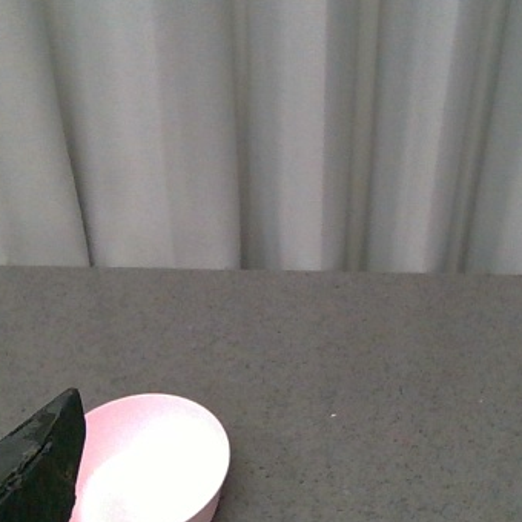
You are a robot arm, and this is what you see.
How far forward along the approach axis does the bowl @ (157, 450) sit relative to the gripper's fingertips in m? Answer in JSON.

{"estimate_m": 0.252}

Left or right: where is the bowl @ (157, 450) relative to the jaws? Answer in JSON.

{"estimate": "left"}

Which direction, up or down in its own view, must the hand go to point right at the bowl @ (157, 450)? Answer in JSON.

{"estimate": "down"}

